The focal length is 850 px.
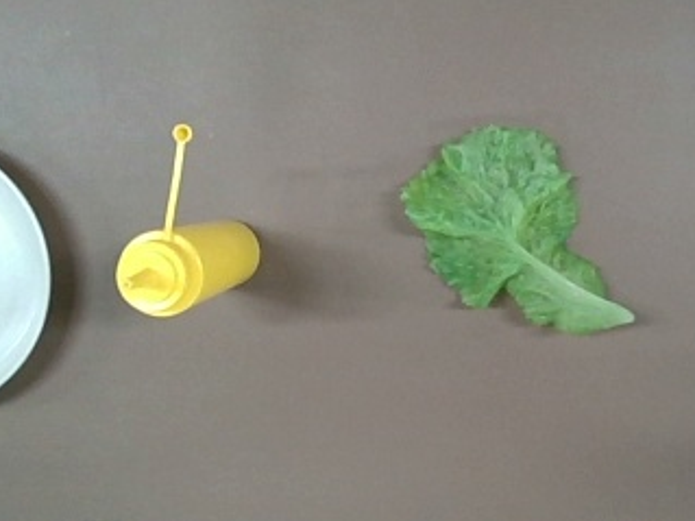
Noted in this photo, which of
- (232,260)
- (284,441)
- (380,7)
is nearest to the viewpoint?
(232,260)

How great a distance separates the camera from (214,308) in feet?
2.020

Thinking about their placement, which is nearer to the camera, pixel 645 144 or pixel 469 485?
pixel 645 144

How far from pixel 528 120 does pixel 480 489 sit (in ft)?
0.868

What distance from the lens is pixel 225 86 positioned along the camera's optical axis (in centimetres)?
59.9

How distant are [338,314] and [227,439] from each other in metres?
0.122

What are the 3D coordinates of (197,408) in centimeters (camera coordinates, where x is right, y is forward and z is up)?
(-10.7, 62.4, -10.6)

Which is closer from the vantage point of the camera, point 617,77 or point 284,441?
point 617,77

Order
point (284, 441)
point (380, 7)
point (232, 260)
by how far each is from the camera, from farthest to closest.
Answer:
point (284, 441) > point (380, 7) > point (232, 260)

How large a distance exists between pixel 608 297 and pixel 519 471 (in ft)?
0.461

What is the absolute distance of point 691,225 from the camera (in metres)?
0.567

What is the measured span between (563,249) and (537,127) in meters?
0.087

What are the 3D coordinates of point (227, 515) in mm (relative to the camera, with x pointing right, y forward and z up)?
(-86, 629, -185)

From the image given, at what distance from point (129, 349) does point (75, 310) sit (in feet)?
0.158

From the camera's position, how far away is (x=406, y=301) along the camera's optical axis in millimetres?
598

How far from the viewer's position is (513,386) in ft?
1.948

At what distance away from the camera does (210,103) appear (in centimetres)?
60.2

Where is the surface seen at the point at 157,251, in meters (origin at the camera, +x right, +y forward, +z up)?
(-0.100, 0.462, 0.005)

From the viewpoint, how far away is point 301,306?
1.993ft

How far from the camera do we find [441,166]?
577 millimetres

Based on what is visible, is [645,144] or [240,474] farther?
[240,474]

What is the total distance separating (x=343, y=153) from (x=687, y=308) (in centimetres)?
26.5

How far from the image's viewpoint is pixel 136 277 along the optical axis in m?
0.461
